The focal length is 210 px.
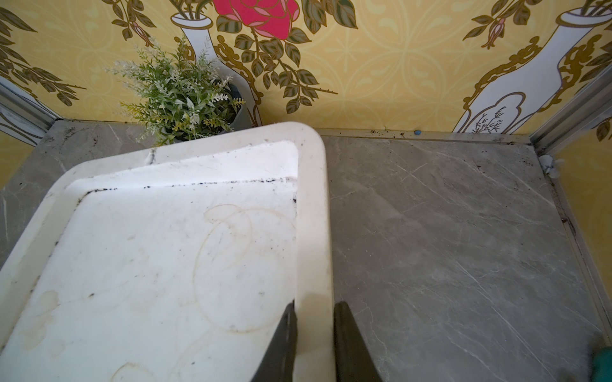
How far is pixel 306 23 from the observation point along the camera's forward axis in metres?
0.326

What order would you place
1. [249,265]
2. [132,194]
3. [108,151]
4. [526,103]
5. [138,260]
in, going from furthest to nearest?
[108,151], [526,103], [132,194], [138,260], [249,265]

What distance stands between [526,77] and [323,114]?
1.157 feet

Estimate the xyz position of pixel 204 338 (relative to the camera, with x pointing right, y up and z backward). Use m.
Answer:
(-0.056, -0.070, -0.112)

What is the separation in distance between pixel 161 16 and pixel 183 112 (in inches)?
7.05

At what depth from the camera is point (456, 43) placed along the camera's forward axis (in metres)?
0.322

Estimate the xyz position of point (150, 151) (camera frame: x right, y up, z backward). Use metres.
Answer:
(-0.128, 0.032, -0.170)

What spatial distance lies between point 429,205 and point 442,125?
177 mm

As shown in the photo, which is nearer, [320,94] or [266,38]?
[266,38]

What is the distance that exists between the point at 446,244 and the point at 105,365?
412 millimetres

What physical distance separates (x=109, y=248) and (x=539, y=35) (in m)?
0.557

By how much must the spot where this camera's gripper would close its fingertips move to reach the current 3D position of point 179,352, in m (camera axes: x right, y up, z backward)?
(-0.070, -0.026, -0.017)

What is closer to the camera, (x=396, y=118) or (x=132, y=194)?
(x=132, y=194)

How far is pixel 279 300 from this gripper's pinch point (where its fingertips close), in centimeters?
2.5

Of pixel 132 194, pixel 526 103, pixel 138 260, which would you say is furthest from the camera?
pixel 526 103

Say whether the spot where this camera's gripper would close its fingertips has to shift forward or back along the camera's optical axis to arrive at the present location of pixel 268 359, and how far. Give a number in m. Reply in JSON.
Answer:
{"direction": "back", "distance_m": 0.031}

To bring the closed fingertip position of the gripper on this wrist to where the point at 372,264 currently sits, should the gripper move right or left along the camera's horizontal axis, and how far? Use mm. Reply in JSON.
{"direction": "right", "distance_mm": 97}

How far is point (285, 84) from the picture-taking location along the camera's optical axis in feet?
1.368

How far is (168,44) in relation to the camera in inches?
14.72

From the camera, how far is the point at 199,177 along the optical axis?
0.163m

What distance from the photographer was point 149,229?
0.157 metres

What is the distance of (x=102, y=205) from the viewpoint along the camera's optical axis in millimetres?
182

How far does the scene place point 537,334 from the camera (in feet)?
0.982

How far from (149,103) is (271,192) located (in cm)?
24.2

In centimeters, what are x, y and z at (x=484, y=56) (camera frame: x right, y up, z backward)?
(27.0, 20.1, -33.8)

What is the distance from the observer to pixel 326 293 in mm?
89

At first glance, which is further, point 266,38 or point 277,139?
point 266,38
